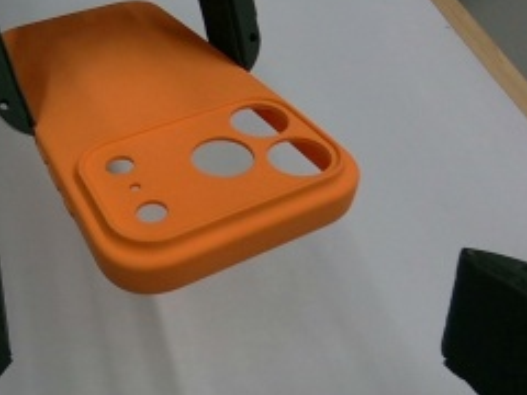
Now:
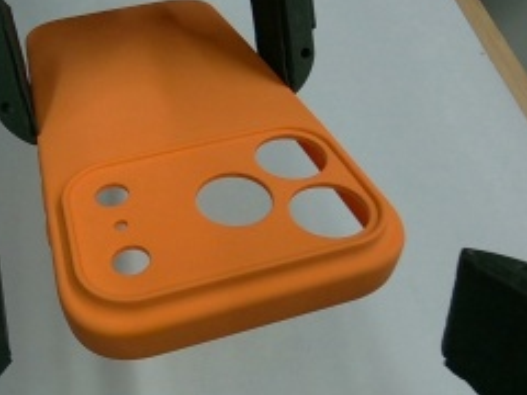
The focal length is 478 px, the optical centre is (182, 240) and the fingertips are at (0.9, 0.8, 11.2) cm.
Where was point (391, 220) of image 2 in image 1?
[348, 160]
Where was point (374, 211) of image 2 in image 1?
[334, 154]
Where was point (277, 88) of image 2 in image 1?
[234, 69]
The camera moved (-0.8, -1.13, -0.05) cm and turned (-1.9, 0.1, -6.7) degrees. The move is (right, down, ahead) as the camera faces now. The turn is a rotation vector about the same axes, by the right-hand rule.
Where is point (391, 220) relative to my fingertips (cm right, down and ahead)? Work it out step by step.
Match in image 1: (348, 160)
Lens distortion: small
Corrected for the turn = (348, 160) rotated by (1.9, -0.1, 6.7) degrees = (357, 164)
Parallax in y = 164 - 220 = -56 px
Pixels from centre = 164 - 240 = -76 px
Depth = (focal length × move down - pixels from centre × move ahead) / parallax = (478 × (-1.13) - (-76) × (-0.05)) / (-56) = (-540.14 - 3.8) / (-56) = -543.94 / (-56) = 9.7 cm
Right of the camera = (x - centre x) × depth / focal length = (391 - 182) × 9.7 / 478 = 4.2 cm
Down from the camera = (y - centre y) × depth / focal length = (220 - 240) × 9.7 / 478 = -0.4 cm
Offset = (right, down, depth) - fingertips = (4.2, -0.4, 9.7) - (0.9, 0.8, 11.2) = (3.3, -1.2, -1.5) cm
Between the fingers? maybe
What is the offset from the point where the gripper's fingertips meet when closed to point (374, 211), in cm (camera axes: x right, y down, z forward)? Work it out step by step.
Match in image 1: (334, 154)
Lens distortion: small
Corrected for the turn = (334, 154) rotated by (1.9, -0.1, 6.7) degrees = (344, 156)
Parallax in y = 156 - 211 = -55 px
Pixels from centre = 156 - 240 = -84 px
Depth = (focal length × move down - pixels from centre × move ahead) / parallax = (478 × (-1.13) - (-84) × (-0.05)) / (-55) = (-540.14 - 4.2) / (-55) = -544.34 / (-55) = 9.9 cm
Right of the camera = (x - centre x) × depth / focal length = (374 - 182) × 9.9 / 478 = 4.0 cm
Down from the camera = (y - centre y) × depth / focal length = (211 - 240) × 9.9 / 478 = -0.6 cm
Offset = (right, down, depth) - fingertips = (4.0, -0.6, 9.9) - (0.9, 0.8, 11.2) = (3.1, -1.4, -1.3) cm
Between the fingers? maybe
